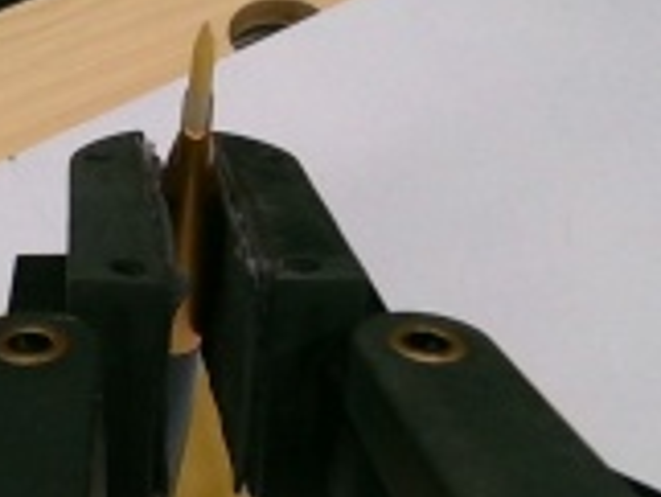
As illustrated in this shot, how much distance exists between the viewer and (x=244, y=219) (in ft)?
0.304

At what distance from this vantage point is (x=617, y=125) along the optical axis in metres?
0.397

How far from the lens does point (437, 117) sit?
1.268 feet

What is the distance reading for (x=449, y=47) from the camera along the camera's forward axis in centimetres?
40.8

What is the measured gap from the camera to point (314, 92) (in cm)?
38.4

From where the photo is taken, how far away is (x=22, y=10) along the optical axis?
42.0cm

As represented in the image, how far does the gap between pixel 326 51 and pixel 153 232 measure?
320 mm

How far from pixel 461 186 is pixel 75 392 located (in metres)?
0.312

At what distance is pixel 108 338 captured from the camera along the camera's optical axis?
80 mm

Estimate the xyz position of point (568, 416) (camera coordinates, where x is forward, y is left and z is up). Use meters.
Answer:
(0.323, -0.075, -0.055)

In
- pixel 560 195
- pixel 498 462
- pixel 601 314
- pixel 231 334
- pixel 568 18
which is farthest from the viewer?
pixel 568 18

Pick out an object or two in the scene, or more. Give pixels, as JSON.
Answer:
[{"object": "thin tan stick", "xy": [195, 125]}]

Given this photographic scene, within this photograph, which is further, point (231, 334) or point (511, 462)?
point (231, 334)

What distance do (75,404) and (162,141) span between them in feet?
0.994

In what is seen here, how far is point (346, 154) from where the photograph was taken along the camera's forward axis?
1.210 feet

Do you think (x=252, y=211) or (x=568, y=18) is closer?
(x=252, y=211)

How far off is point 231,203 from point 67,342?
3.0 cm

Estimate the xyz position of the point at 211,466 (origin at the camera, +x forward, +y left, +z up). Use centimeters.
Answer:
(26.6, 3.6, -6.5)
